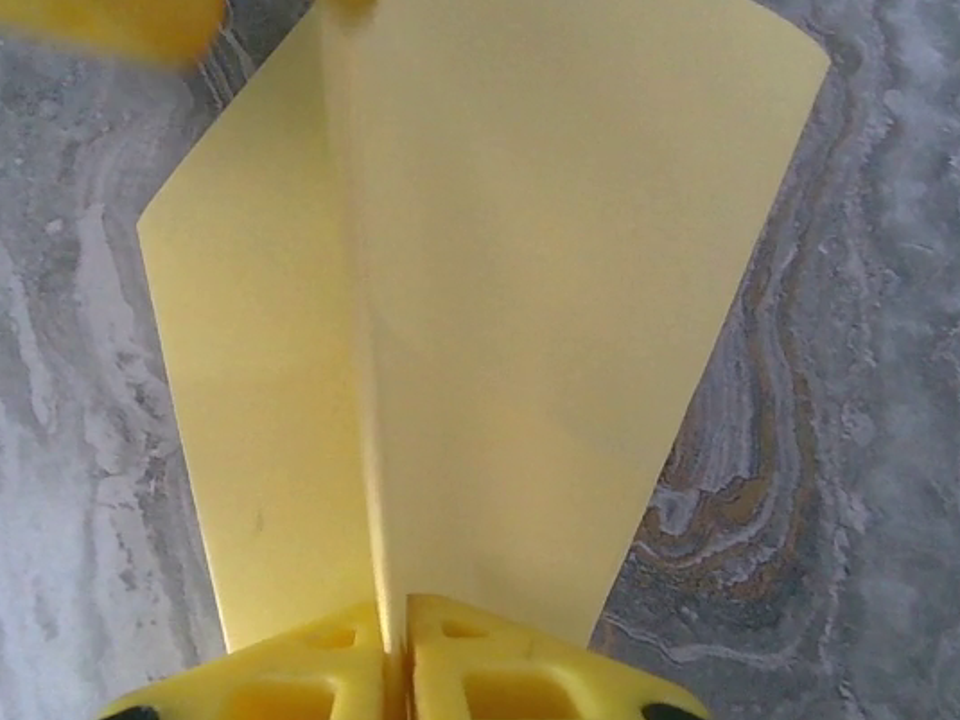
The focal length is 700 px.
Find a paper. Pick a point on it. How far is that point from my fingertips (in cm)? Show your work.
Where the fingertips would meet: at (401, 632), depth ~ 9.3 cm
Paper: at (567, 119), depth ~ 13.2 cm
Forward = object depth - fingertip depth = 13.2 - 9.3 = 3.9 cm
Right of the fingertips ~ 3.2 cm
Down from the fingertips ~ -8.2 cm
Total distance = sqrt(forward**2 + right**2 + down**2) = sqrt(3.9**2 + 3.2**2 + (-8.2)**2) = 9.6 cm
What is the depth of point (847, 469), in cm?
11.8
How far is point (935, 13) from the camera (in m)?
0.155
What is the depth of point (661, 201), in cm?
12.9
